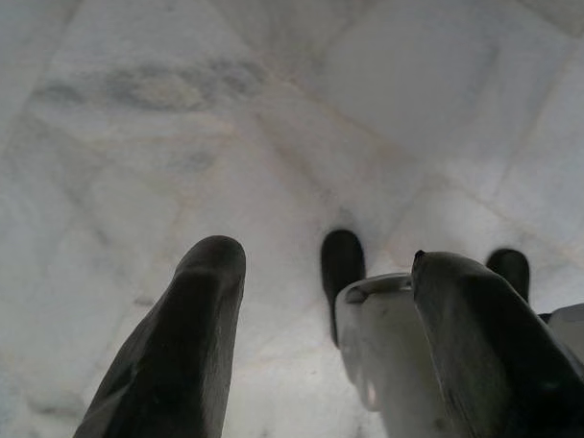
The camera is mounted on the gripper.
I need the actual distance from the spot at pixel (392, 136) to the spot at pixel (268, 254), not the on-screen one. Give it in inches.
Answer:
It's about 10.9 inches.
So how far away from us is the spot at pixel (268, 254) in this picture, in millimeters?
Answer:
Maybe 645 millimeters.
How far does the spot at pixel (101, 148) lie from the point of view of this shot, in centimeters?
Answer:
It's roughly 65.2 centimeters from the lens.
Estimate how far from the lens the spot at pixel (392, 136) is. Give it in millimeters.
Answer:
Roughly 626 millimeters.
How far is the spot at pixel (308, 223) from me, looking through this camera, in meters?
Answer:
Approximately 0.639 meters.
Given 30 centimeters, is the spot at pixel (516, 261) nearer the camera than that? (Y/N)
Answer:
N
